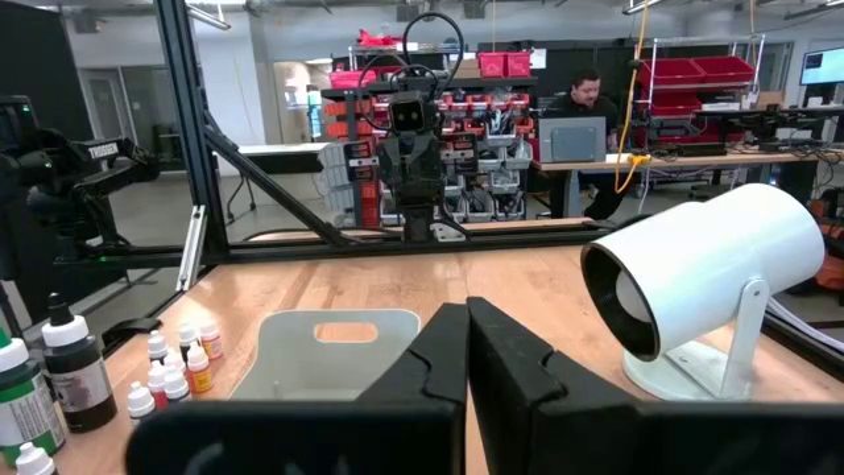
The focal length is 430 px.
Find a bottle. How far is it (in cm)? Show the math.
Pixel: (74, 363)
Edge pixels: (51, 294), (96, 428)
Span in pixels = √((96 − 51)² + (428 − 294)²) = 141 px
Real span ≈ 11.8 cm
Distance = focal length × real span / span in pixels = 430 × 11.8 / 141 = 36.0 cm
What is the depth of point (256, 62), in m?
4.383
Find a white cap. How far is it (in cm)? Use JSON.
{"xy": [141, 403], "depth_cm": 34.3}
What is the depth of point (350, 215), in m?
2.816
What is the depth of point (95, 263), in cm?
74.3
